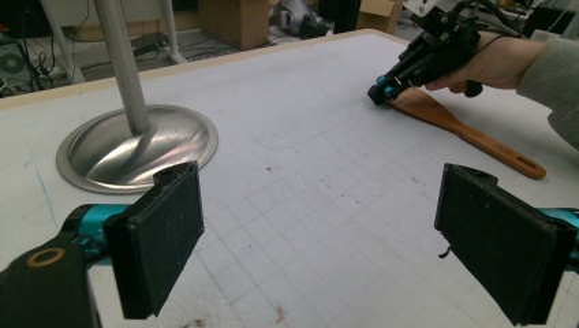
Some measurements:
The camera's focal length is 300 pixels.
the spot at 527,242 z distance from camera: 6 cm
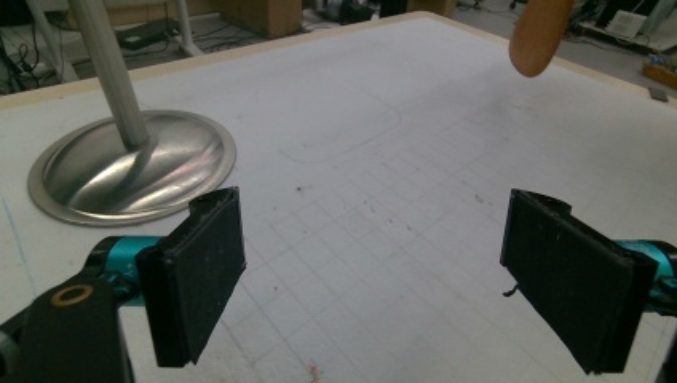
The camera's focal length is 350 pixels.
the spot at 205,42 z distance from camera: 199 cm
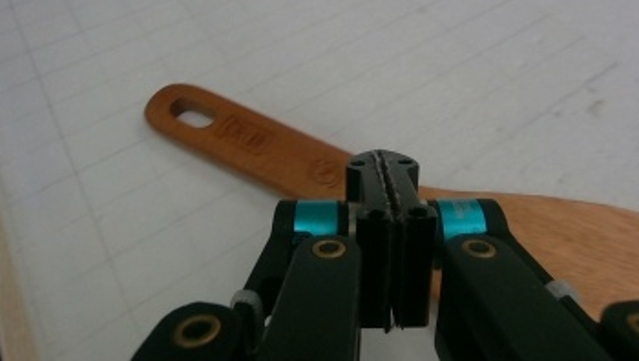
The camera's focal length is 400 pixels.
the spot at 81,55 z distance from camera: 18 cm
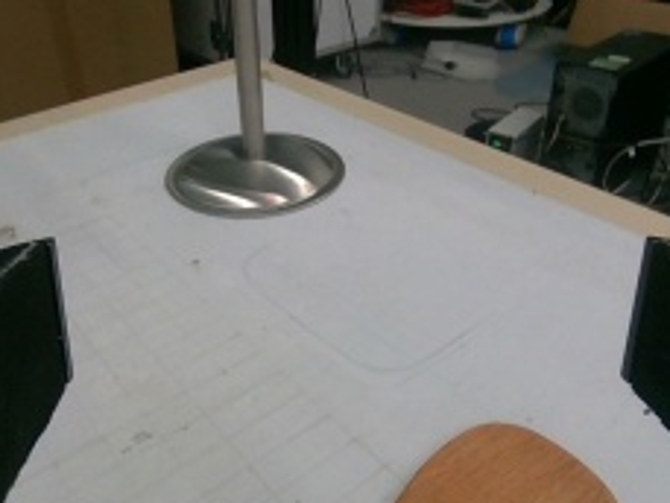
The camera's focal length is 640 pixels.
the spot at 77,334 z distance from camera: 36 cm
